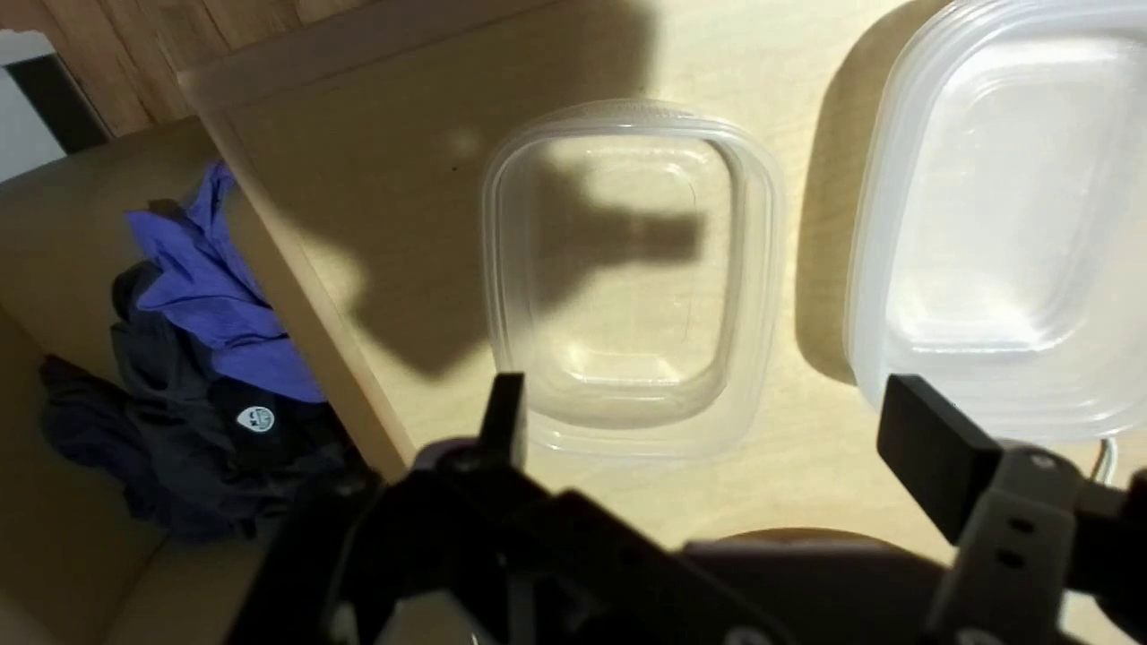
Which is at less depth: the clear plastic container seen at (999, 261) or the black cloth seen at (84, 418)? The clear plastic container.
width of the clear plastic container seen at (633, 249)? ~0.177 metres.
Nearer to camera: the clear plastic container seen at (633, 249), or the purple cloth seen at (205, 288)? The clear plastic container.
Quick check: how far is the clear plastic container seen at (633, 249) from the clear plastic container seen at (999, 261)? ~0.203 metres.
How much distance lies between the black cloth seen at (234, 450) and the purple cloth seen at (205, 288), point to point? ~0.193 metres.
